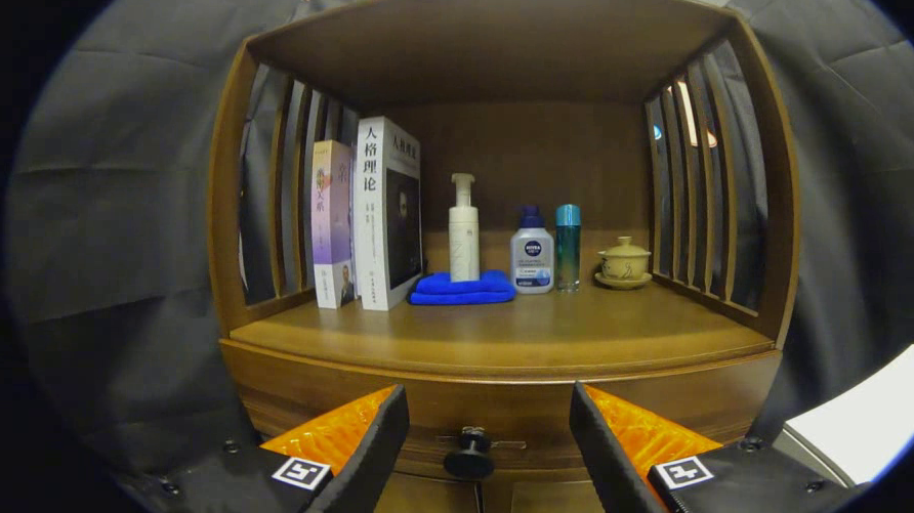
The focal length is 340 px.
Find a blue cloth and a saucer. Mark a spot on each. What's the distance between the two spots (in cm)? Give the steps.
Blue cloth: pixel (434, 292), depth ≈ 41.2 cm
Saucer: pixel (622, 284), depth ≈ 46.0 cm
Difference in the image plane ≈ 25.9 cm
Depth difference = 46.0 − 41.2 = 4.8 cm
Distance = √(difference in the image plane² + depth difference²) = √(25.9² + 4.8²) = 26.3 cm
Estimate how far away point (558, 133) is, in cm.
54.5
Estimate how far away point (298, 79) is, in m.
0.347
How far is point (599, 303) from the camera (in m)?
0.406
